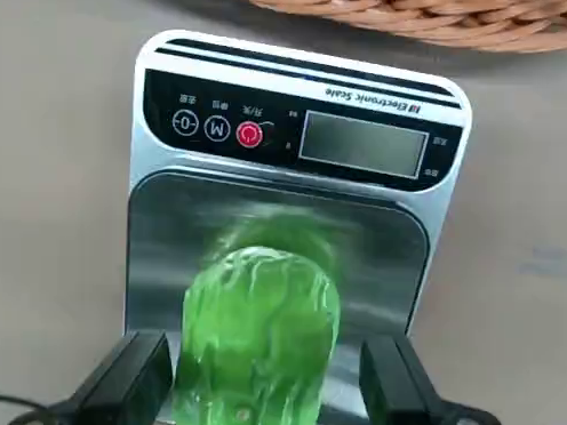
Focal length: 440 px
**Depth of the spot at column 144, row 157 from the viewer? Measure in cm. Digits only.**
20.4

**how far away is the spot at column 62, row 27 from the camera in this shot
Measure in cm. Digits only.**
20.4

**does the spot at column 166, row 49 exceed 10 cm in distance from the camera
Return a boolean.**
True

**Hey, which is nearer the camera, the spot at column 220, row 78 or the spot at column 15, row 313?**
spot at column 220, row 78

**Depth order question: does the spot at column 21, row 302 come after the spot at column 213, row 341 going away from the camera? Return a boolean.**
True

